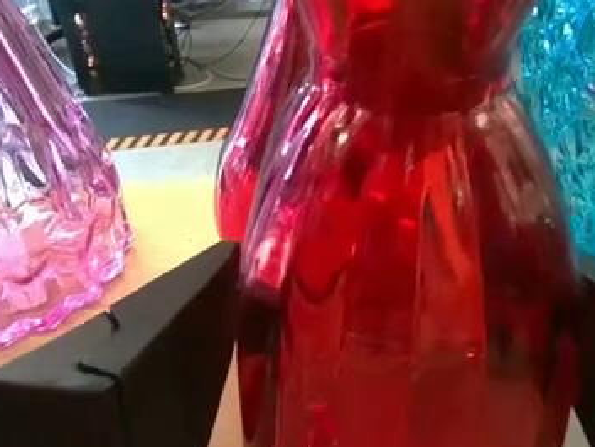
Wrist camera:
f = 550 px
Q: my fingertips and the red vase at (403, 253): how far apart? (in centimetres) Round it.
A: 4
